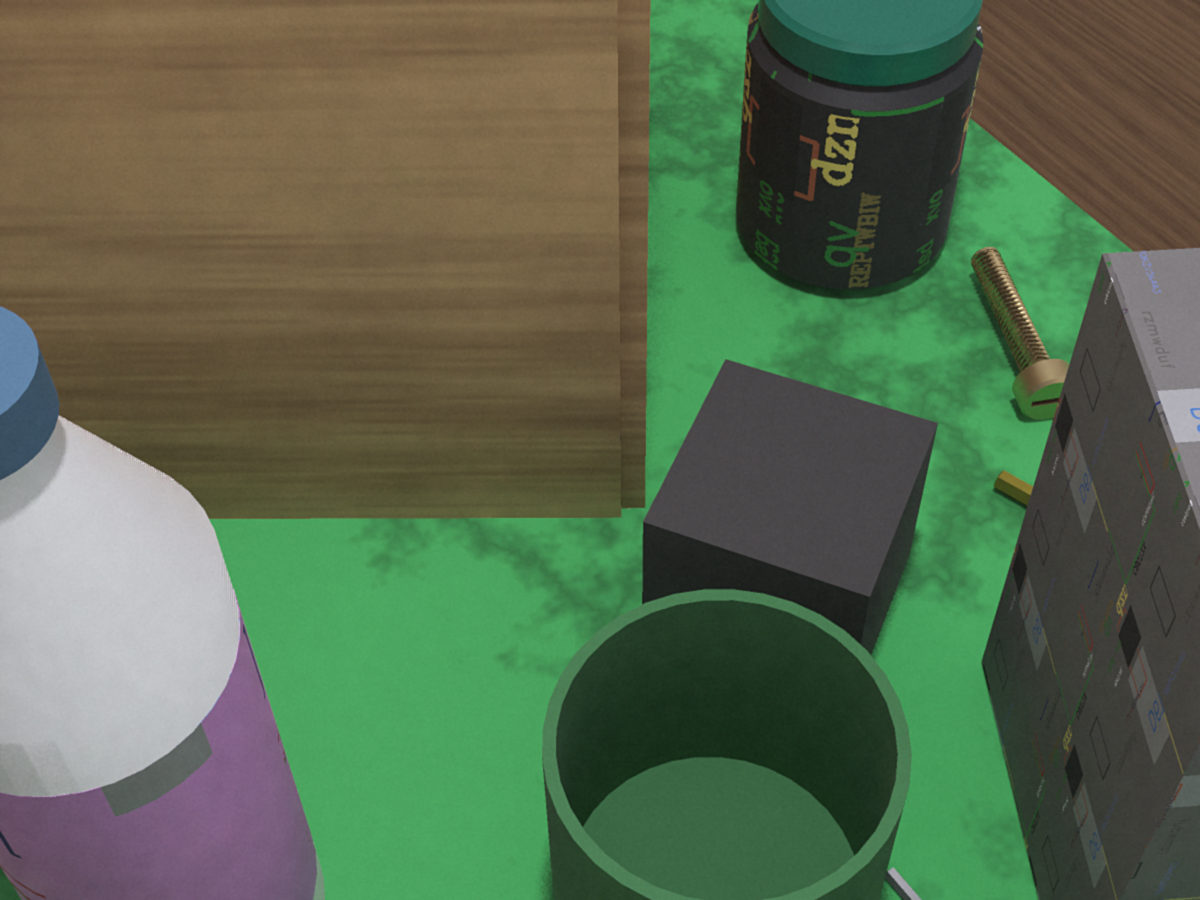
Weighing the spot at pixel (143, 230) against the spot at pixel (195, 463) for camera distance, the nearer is the spot at pixel (143, 230).
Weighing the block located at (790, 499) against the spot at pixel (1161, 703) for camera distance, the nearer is the spot at pixel (1161, 703).
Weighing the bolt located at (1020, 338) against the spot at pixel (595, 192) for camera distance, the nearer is the spot at pixel (595, 192).
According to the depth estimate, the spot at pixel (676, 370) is 54.5 cm from the camera.
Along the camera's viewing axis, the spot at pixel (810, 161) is 52.2 cm out.
